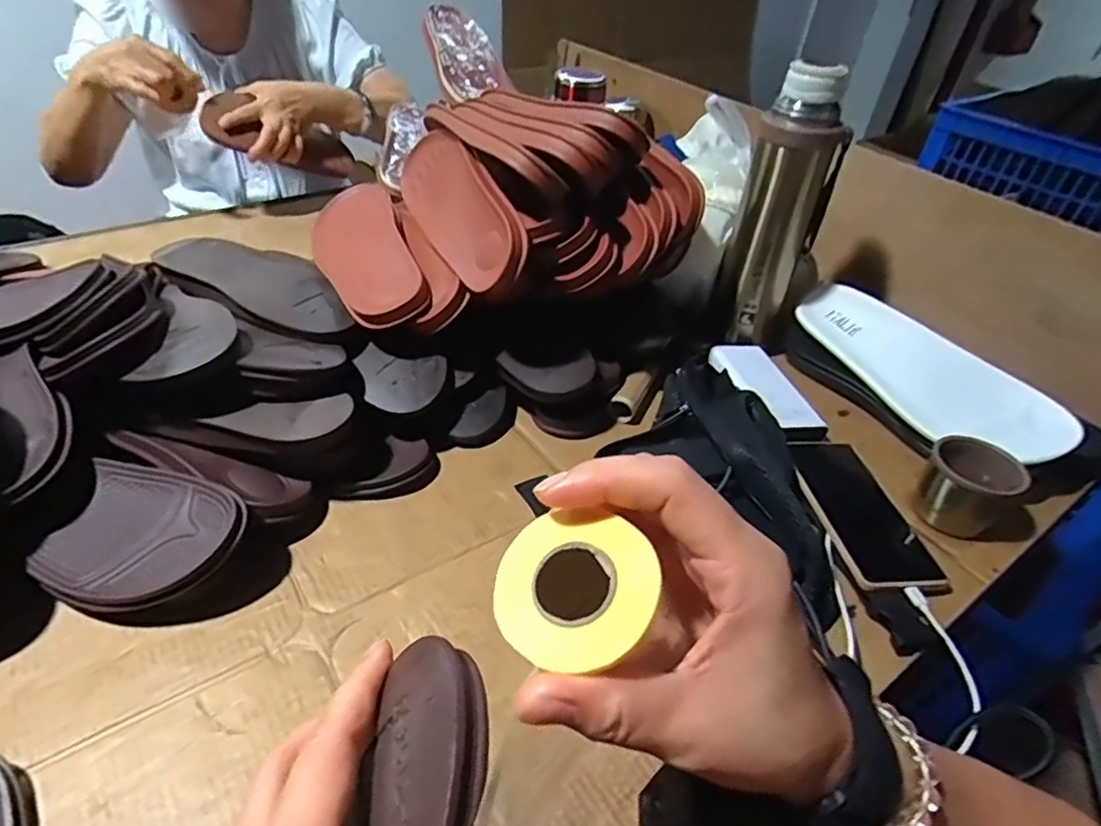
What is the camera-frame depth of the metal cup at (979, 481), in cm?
54.5
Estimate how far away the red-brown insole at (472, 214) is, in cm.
58.0
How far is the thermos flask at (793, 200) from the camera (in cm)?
65.7
